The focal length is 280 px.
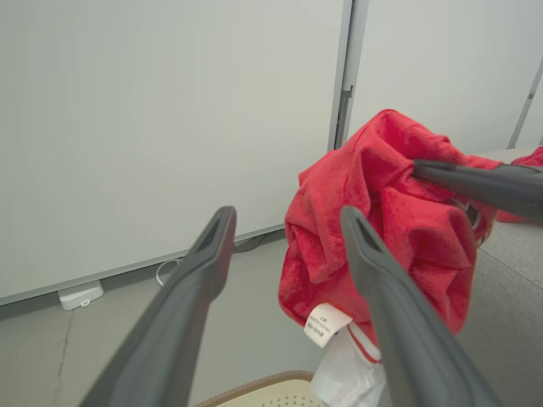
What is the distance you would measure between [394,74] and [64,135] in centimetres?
86.3

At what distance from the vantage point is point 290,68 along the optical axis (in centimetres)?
67.8

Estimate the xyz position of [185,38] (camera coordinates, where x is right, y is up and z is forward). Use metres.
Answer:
(-0.176, 0.338, 0.565)

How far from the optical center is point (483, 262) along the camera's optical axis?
1.226ft

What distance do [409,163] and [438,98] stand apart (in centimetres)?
99.3

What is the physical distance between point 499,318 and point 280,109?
622mm

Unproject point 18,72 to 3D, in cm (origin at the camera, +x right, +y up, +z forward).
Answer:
(-44.0, 22.8, 48.9)

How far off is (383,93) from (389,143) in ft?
2.533

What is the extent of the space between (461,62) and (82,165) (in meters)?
1.177

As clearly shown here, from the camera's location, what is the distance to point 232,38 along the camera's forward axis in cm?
59.6

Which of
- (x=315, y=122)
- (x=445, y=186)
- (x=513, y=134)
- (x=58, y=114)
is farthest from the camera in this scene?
(x=513, y=134)

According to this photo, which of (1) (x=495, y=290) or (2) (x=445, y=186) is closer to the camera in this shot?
(2) (x=445, y=186)

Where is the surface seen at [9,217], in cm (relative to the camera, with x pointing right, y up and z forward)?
(-53.1, -2.9, 58.6)

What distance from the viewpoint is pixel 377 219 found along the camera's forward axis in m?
0.158

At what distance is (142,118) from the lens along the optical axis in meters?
0.602

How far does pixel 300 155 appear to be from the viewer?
0.810 metres

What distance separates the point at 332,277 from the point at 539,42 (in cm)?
155.2

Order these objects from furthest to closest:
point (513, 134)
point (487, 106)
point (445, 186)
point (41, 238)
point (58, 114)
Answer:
point (513, 134) → point (487, 106) → point (41, 238) → point (58, 114) → point (445, 186)

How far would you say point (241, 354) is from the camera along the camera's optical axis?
0.608 metres

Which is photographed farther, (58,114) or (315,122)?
(315,122)

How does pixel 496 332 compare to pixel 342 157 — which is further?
pixel 496 332

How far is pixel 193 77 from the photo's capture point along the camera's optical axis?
604 mm

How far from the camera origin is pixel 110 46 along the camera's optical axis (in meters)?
0.523
